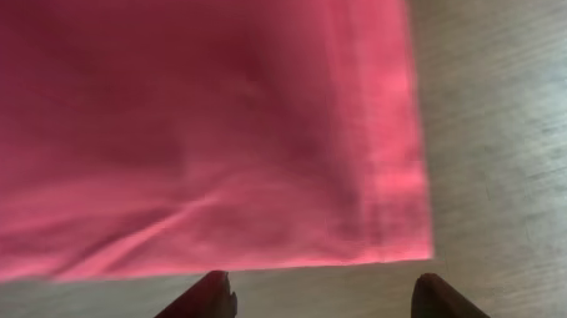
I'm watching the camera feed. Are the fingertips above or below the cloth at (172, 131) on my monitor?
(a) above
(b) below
b
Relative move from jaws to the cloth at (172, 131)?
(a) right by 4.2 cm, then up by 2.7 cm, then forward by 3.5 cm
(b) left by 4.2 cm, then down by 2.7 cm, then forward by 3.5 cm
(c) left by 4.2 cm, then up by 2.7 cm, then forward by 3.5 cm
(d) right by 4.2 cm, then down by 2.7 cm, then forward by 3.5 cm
c
